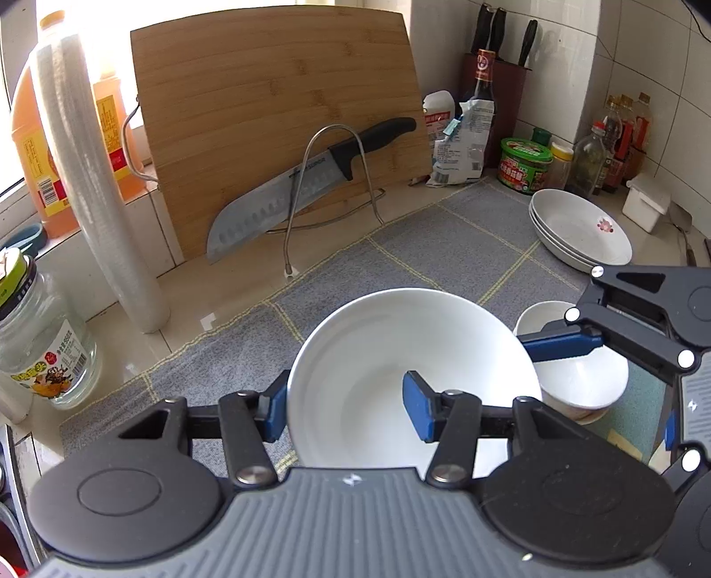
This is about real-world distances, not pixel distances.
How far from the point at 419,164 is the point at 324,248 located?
0.602 ft

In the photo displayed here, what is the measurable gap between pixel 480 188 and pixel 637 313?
1.566ft

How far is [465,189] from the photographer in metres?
0.523

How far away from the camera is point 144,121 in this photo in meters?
0.229

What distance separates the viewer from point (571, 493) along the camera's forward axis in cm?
4.6

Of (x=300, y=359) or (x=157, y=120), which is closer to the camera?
(x=300, y=359)

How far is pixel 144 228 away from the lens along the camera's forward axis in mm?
318

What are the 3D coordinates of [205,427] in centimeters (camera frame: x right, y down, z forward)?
(-4.5, 3.9, 8.9)

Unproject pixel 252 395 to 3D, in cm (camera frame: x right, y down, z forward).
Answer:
(-3.4, 3.4, 10.8)

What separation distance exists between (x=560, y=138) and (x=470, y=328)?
632mm

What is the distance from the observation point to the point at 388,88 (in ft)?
1.204

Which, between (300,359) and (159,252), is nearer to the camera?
(300,359)

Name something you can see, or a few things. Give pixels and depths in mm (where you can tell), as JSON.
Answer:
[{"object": "plain white bowl", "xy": [391, 355], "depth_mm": 166}, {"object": "grey cloth", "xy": [444, 248], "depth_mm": 408}, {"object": "bamboo cutting board", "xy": [276, 111], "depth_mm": 301}, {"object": "knife", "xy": [307, 189], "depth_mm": 346}, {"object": "glass jar", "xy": [40, 347]}, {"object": "oil jug", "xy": [35, 147]}]

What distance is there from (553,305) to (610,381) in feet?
0.293

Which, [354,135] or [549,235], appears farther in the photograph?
[549,235]

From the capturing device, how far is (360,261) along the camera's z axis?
38.5 centimetres

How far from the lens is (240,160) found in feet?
0.977

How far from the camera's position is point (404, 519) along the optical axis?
1.78 inches
